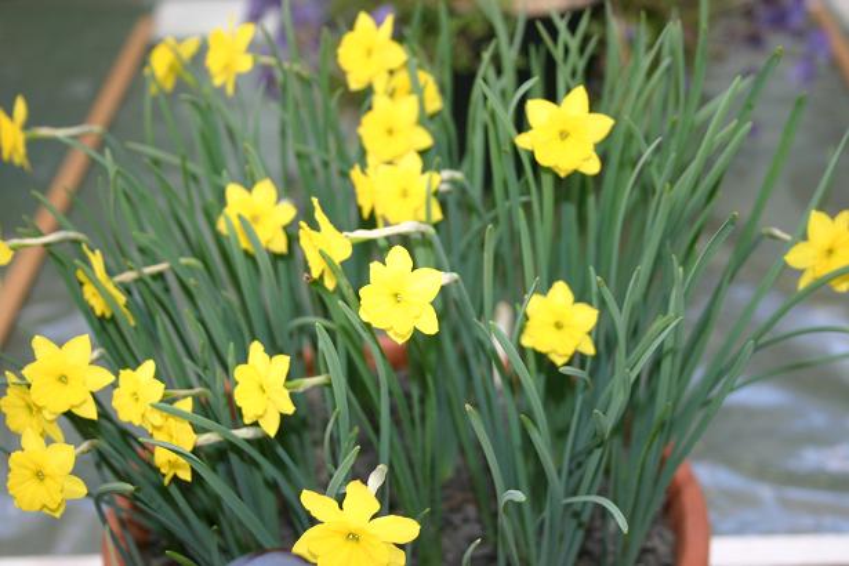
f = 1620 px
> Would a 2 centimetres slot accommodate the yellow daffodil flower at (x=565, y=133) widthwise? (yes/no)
no
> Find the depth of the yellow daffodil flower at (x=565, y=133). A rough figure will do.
57 centimetres
